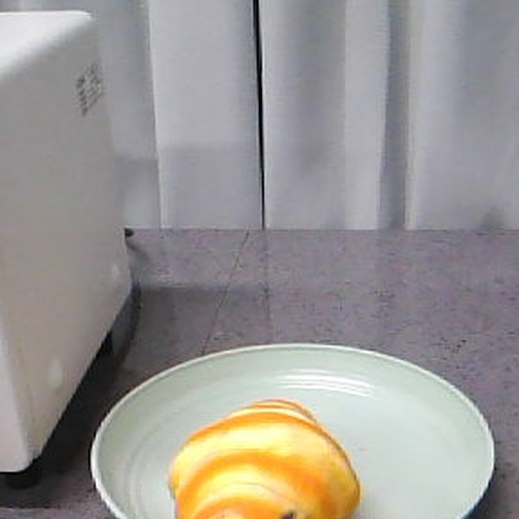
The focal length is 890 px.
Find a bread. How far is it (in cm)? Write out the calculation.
Pixel: (264, 462)
Opposite edges: (176, 514), (344, 453)
Size in the image = sqrt((344 - 176)^2 + (514 - 453)^2) = 179 px
Real size ≈ 7.5 cm
Depth = focal length * real size / size in the image = 890 * 7.5 / 179 = 37.3 cm
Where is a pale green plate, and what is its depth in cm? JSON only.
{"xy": [413, 434], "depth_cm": 46.9}
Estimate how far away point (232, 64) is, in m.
0.70
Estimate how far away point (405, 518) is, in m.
0.41
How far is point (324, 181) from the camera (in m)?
0.75
